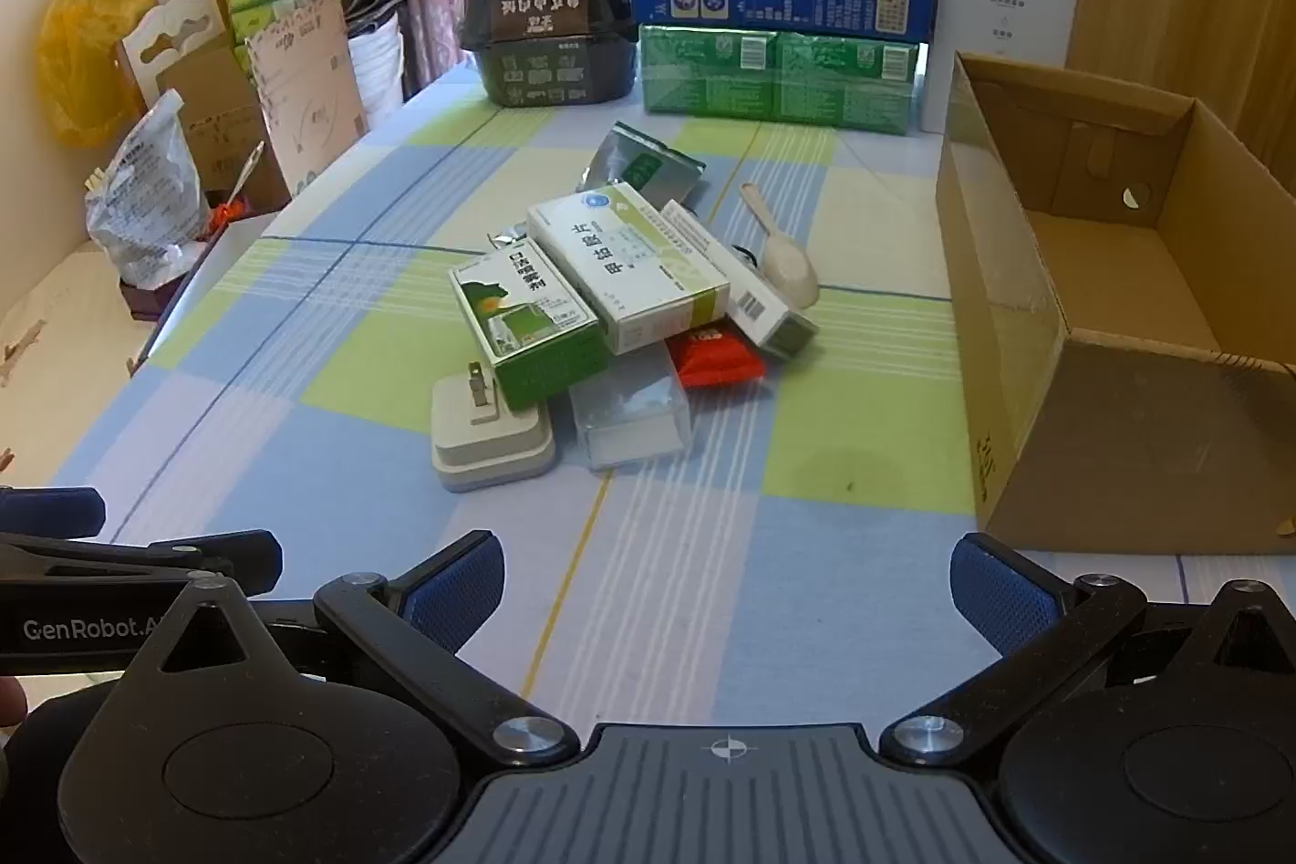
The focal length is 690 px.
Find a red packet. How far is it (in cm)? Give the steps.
Pixel: (717, 359)
Edge pixels: (676, 370), (751, 347)
Size in the image = √((751 - 676)² + (370 - 347)²) = 78 px
Actual size ≈ 4.0 cm
Distance from the camera = focal length · actual size / size in the image = 690 · 4.0 / 78 = 35.4 cm
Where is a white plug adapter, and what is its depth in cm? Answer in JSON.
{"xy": [493, 442], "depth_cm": 30.0}
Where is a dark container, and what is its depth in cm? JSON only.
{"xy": [548, 26], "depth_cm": 58.8}
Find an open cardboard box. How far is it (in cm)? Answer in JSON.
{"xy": [1177, 327], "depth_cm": 37.4}
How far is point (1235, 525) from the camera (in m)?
0.245
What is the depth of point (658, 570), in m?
0.283
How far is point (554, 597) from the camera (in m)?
0.272
